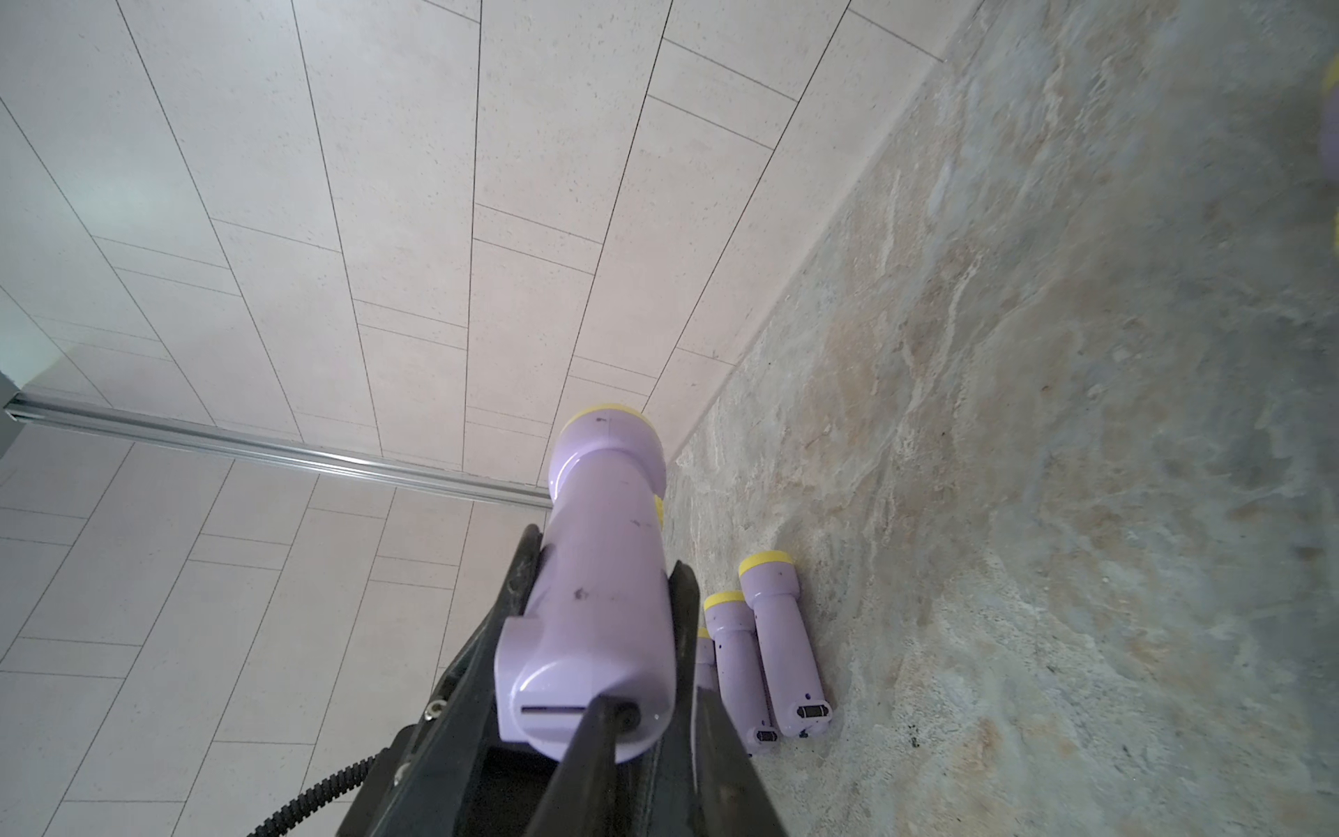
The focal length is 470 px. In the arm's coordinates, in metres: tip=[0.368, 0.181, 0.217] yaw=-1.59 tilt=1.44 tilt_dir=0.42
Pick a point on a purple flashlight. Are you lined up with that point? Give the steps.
Purple flashlight: pixel (769, 579)
Going straight down, the gripper lands at: (651, 712)
Offset right in the image ≈ -0.214 m, after correcting for the viewing angle (in raw pixels, the point is right of the landing spot)
Offset up in the image ≈ 0.132 m
Image right, in the arm's axes = (cos(yaw), sin(yaw)) = (cos(-1.59), sin(-1.59)) = (-0.019, -1.000)
Image up, in the arm's axes = (-sin(yaw), cos(yaw)) = (1.000, -0.019)
Move = offset right · image right + offset up · image up = -0.214 · (-0.019, -1.000) + 0.132 · (1.000, -0.019) = (0.136, 0.211) m
New position = tip + move = (0.368, 0.181) + (0.136, 0.211) = (0.504, 0.392) m
Distance to move = √(0.136² + 0.211²) = 0.251 m
Lined up (within 0.02 m)? 0.251 ≥ 0.02, so no
